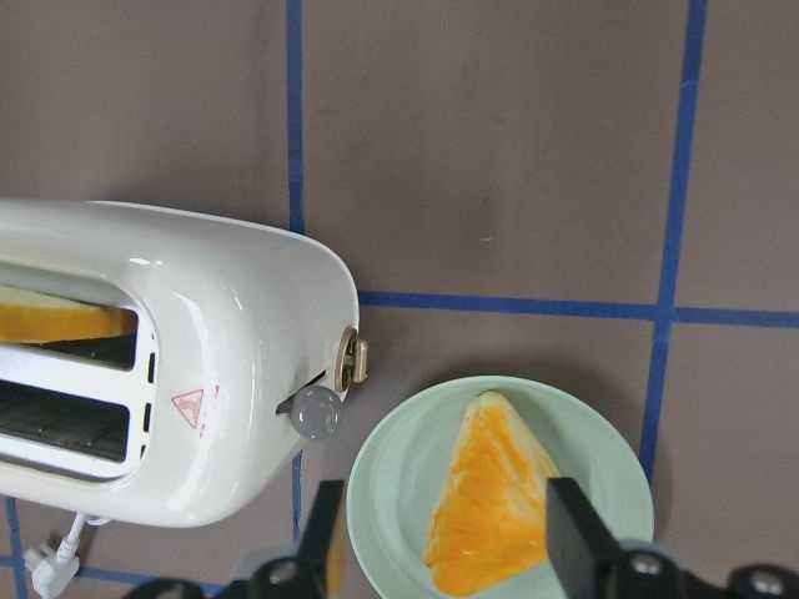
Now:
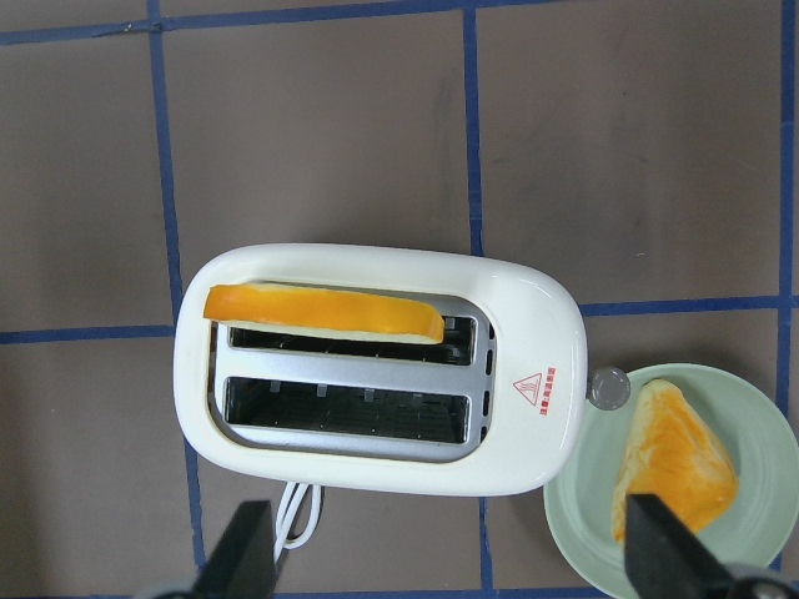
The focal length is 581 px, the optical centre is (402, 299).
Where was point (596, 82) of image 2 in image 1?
[444, 18]
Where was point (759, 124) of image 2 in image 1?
[651, 82]
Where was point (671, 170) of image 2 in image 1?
[531, 136]
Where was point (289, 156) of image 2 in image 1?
[90, 91]
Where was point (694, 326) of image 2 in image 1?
[548, 332]
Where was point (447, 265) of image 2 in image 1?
[102, 243]
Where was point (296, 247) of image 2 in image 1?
out of view
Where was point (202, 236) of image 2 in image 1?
[4, 177]
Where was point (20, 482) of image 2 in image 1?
out of view
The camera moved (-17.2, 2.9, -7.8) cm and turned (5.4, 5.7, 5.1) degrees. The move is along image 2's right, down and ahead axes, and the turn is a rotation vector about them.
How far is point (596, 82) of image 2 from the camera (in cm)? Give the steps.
Same point in image 1: (444, 18)
Lens distortion: small
With the camera's turn undone = (444, 18) rotated by (-5.4, -5.7, -5.1) degrees = (364, 83)
Parallax in x = 364 - 596 = -232 px
Pixels from centre = 364 - 402 = -38 px
Depth = (focal length * move right - pixels from centre * move ahead) / parallax = (581 * (-17.2) - (-38) * (-7.8)) / (-232) = (-9993.2 - 296.4) / (-232) = -10289.6 / (-232) = 44.4 cm
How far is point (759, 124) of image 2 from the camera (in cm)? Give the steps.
Same point in image 1: (651, 82)
Lens distortion: small
With the camera's turn undone = (651, 82) rotated by (-5.4, -5.7, -5.1) degrees = (562, 131)
Parallax in x = 562 - 759 = -197 px
Pixels from centre = 562 - 402 = 160 px
Depth = (focal length * move right - pixels from centre * move ahead) / parallax = (581 * (-17.2) - 160 * (-7.8)) / (-197) = (-9993.2 - (-1248)) / (-197) = -8745.2 / (-197) = 44.4 cm
